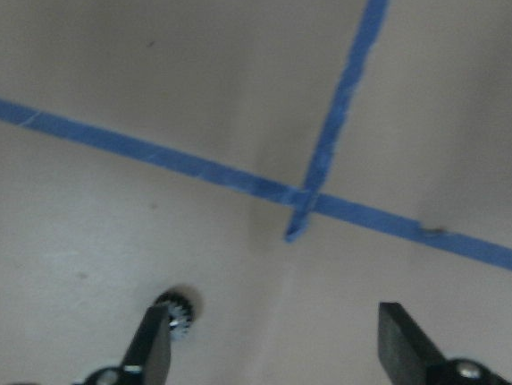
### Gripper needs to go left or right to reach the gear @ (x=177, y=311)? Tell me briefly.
Horizontally, the gear @ (x=177, y=311) is offset from the gripper to the left.

